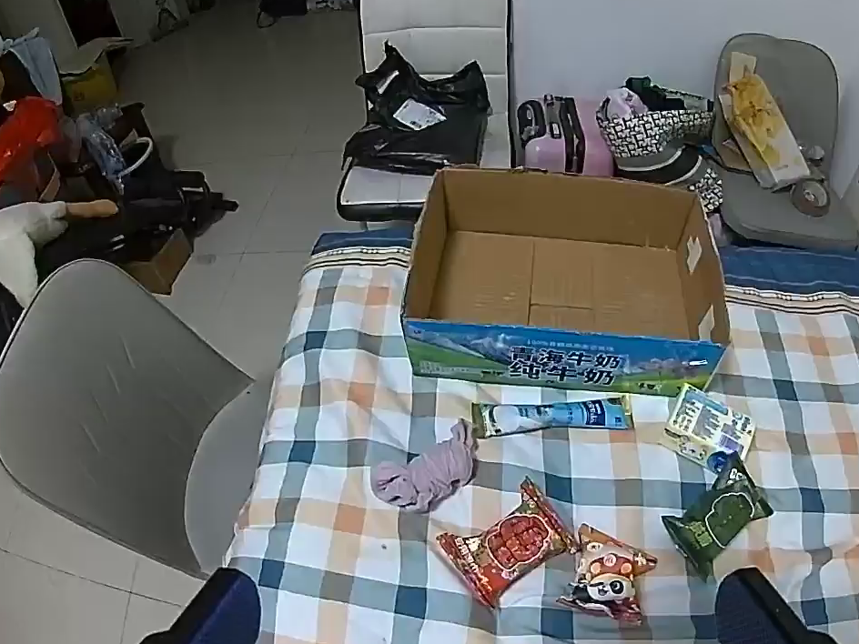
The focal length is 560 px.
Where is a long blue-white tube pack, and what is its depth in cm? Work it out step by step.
Position in the image: (553, 417)
Opposite edges: (473, 422), (629, 411)
Size in pixels = √((629 - 473)² + (422 - 411)²) = 156 px
Actual size ≈ 17.3 cm
Depth = focal length · actual size / size in pixels = 560 · 17.3 / 156 = 62.1 cm
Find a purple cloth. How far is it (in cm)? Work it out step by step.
Position in the image: (425, 476)
Opposite edges: (382, 501), (476, 447)
Size in pixels = √((476 - 382)² + (501 - 447)²) = 108 px
Actual size ≈ 10.9 cm
Depth = focal length · actual size / size in pixels = 560 · 10.9 / 108 = 56.5 cm
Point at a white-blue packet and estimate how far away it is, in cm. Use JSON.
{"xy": [711, 424], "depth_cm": 55.7}
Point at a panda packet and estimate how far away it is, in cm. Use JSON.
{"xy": [607, 574], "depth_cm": 47.9}
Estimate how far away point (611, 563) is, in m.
0.484
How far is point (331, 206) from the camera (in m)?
1.940
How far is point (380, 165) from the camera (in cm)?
131.2
